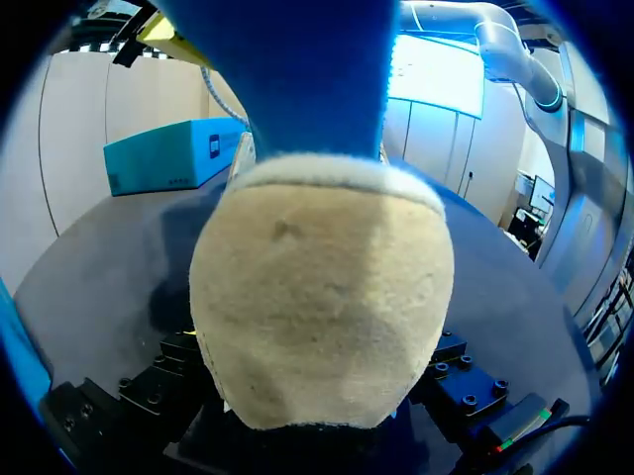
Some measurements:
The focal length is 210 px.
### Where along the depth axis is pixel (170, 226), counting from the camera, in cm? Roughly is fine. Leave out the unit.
24

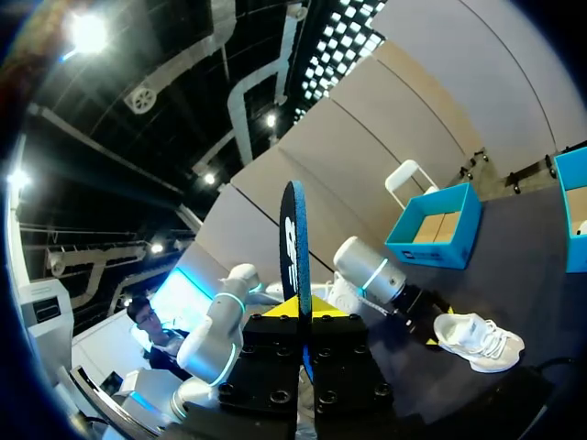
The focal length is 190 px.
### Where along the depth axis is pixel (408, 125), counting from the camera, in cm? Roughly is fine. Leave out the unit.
177

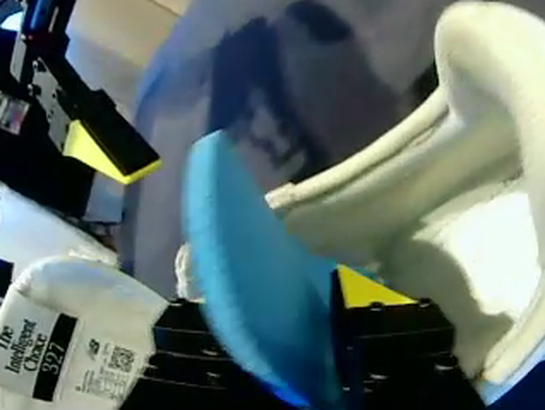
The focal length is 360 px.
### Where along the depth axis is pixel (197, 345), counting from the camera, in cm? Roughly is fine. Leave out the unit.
8

